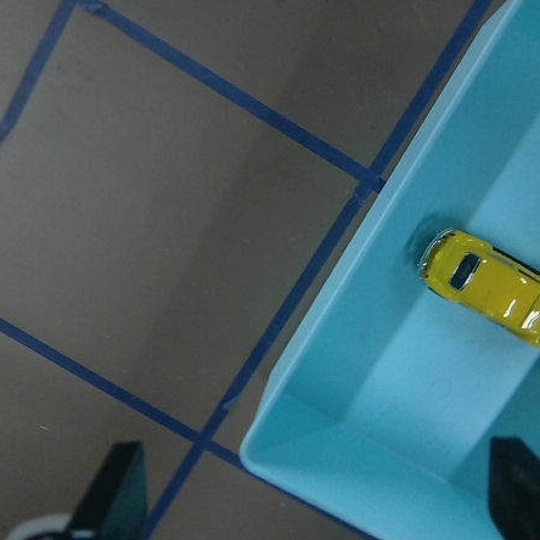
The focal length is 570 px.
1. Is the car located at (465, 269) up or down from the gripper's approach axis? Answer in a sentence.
In the gripper's own frame, pointing straight at the car located at (465, 269) requires the gripper to move up.
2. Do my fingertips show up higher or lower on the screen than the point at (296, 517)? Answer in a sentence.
In the photo, the fingertips appear higher than the point at (296, 517).
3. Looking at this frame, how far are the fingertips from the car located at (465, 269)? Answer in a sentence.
The car located at (465, 269) sits 0.241 m from the gripper's fingertips.
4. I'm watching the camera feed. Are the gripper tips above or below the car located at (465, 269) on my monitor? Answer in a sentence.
In the picture, the gripper tips are below the car located at (465, 269).
